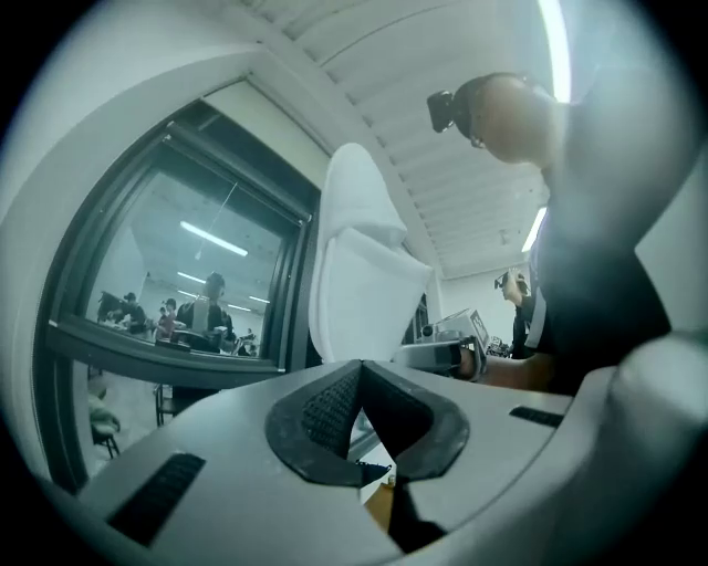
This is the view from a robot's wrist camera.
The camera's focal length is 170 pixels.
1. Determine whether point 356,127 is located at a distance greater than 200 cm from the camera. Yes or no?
No
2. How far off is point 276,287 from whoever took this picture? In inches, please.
Relative to the camera, point 276,287 sits at a depth of 30.9 in.
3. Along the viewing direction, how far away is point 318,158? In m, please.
In this image, the depth of point 318,158 is roughly 1.030 m.
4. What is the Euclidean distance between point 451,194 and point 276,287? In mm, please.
In the real scene, point 451,194 and point 276,287 are separated by 2204 mm, point to point.
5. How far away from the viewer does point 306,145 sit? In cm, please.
The depth of point 306,145 is 95.5 cm.
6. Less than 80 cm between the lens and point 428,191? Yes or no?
No
